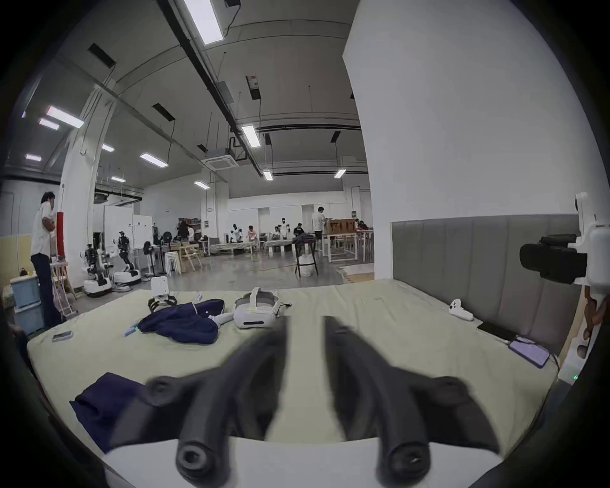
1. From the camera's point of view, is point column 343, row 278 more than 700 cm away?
no
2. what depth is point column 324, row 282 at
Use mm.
2928 mm
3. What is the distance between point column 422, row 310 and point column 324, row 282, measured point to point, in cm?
233.8 cm
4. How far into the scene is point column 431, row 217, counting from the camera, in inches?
31.0 in
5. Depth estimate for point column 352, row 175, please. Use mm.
6706 mm
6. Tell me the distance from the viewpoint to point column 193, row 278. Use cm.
344.2 cm
